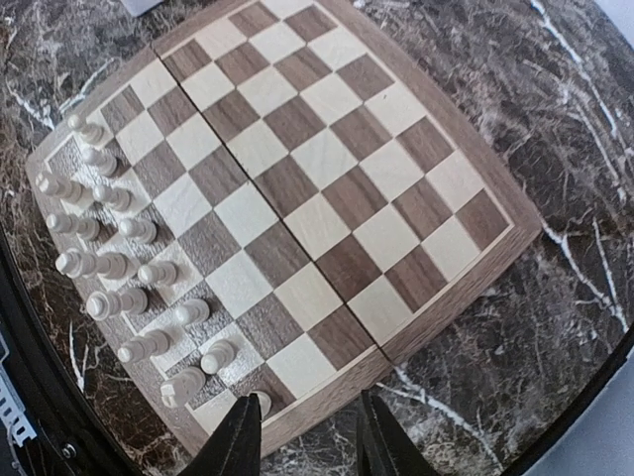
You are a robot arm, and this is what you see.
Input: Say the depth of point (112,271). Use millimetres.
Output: 186 mm
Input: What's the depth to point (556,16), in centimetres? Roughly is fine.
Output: 25 cm
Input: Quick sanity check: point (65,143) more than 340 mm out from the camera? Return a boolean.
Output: false
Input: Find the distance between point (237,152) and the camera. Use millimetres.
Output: 204 mm
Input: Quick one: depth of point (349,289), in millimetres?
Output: 195 mm
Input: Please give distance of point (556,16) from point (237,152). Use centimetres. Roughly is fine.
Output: 37 cm
